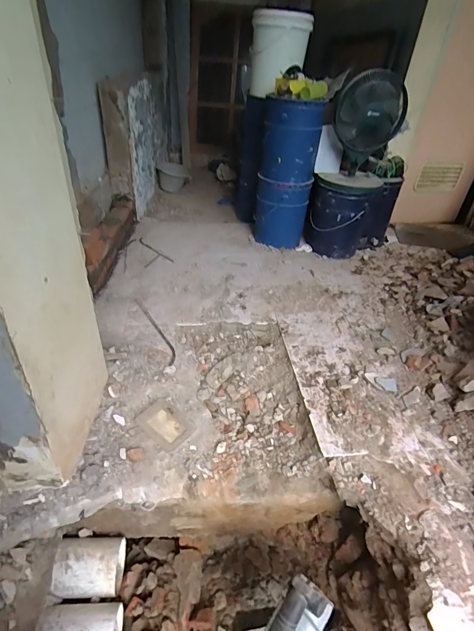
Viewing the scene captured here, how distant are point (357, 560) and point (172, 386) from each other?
0.723m

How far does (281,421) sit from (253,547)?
1.285ft

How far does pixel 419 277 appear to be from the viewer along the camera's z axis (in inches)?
73.42

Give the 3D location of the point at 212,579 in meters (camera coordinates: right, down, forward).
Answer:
(-0.075, 0.808, 1.125)

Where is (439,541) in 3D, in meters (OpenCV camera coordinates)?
(0.469, 0.523, 0.856)

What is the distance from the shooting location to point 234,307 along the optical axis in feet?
5.144

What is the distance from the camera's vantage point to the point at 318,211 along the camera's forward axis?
1.882 metres

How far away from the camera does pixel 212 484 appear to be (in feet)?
3.327

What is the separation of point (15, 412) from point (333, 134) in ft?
5.971

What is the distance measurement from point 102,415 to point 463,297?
147.5cm

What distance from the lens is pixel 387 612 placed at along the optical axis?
83.3 cm

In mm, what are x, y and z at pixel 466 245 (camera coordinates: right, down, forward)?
(1379, -420, 2206)

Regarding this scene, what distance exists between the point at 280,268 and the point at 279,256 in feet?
0.395

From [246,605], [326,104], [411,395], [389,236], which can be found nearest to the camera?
[246,605]

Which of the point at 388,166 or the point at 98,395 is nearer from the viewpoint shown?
the point at 98,395

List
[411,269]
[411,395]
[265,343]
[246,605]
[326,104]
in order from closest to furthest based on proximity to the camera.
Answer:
[246,605], [411,395], [265,343], [326,104], [411,269]

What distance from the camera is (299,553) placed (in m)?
1.148

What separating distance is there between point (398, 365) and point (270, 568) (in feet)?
2.575

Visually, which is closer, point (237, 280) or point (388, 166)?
point (237, 280)

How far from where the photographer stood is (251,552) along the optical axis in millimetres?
1130

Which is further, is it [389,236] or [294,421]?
[389,236]

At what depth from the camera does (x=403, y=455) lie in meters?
1.028

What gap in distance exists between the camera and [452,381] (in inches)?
47.95
